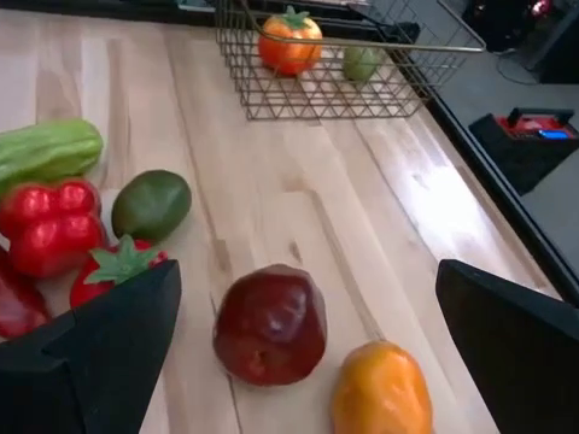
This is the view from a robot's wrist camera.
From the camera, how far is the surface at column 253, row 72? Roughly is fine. About 50 centimetres
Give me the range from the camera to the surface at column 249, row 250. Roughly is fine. About 35 centimetres
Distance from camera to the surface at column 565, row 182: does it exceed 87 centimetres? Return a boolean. True
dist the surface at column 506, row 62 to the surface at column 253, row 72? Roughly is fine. About 305 centimetres
